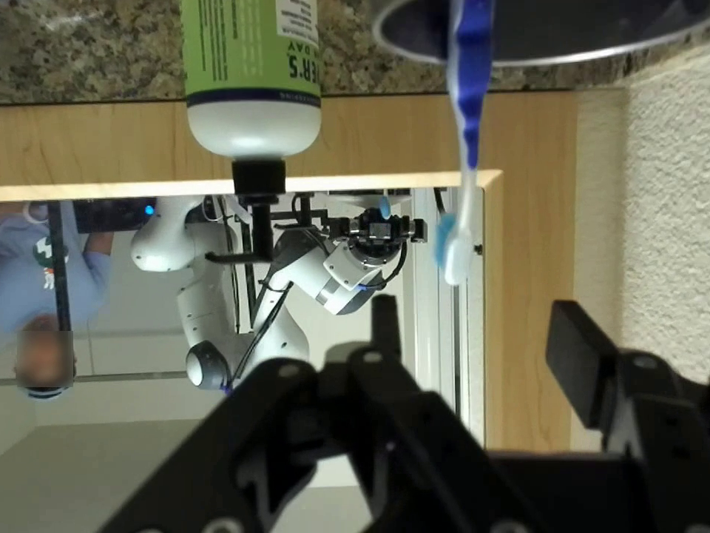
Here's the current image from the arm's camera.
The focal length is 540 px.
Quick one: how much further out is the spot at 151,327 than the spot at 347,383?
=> roughly 3242 mm
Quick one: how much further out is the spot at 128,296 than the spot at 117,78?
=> roughly 2945 mm
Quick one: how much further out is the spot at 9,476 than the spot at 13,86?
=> roughly 2717 mm
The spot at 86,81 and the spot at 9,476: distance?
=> roughly 3470 mm
